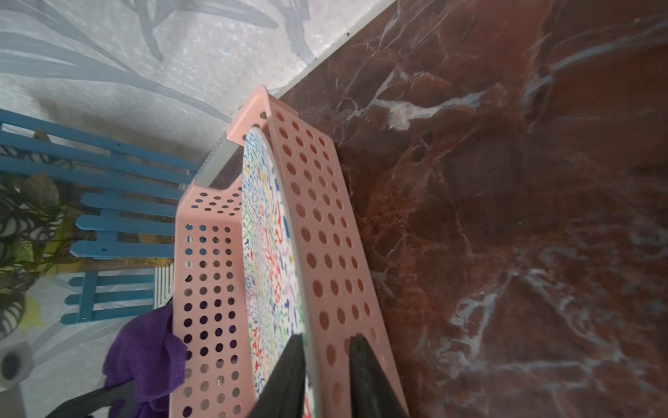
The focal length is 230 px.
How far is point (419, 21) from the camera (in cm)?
18.3
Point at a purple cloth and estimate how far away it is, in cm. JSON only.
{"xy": [147, 353], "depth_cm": 22.4}
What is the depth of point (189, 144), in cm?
49.1
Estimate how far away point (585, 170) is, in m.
0.111
